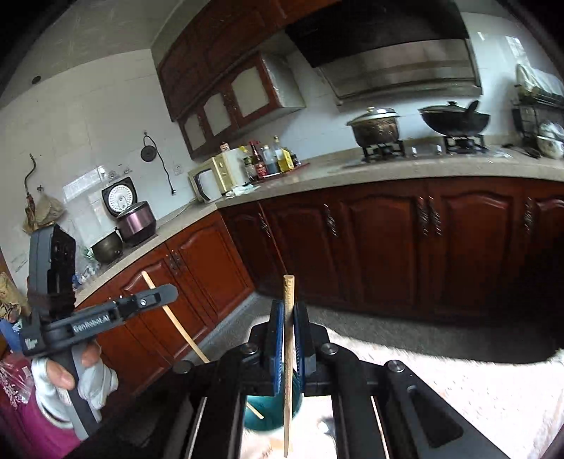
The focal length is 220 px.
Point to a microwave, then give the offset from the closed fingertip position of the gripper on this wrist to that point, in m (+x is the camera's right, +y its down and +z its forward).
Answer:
(212, 177), offset (-0.525, -0.546, 1.284)

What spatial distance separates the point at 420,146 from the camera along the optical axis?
0.83m

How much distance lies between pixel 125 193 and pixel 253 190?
3.203ft

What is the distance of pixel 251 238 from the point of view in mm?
1348

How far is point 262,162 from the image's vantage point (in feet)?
4.47

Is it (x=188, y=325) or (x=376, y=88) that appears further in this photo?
(x=188, y=325)

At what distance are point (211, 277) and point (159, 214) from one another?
753 mm

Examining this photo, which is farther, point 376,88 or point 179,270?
point 179,270

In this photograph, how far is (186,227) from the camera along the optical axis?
1.21 metres

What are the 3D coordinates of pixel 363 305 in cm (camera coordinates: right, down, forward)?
(42.4, 30.9, 110.3)

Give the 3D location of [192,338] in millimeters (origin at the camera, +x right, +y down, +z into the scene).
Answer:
(-614, 590, 1245)

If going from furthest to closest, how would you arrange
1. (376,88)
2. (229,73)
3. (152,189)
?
1. (152,189)
2. (229,73)
3. (376,88)

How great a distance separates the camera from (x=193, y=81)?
1.18 metres

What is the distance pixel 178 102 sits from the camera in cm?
136.8

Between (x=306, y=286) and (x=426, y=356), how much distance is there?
101.6 cm

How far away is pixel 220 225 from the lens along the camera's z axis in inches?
55.00

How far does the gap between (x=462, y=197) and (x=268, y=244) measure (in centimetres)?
103.3

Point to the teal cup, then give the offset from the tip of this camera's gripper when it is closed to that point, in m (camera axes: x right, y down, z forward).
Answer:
[273, 406], offset (-0.022, 0.228, 0.165)

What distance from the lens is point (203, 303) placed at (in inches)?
51.79
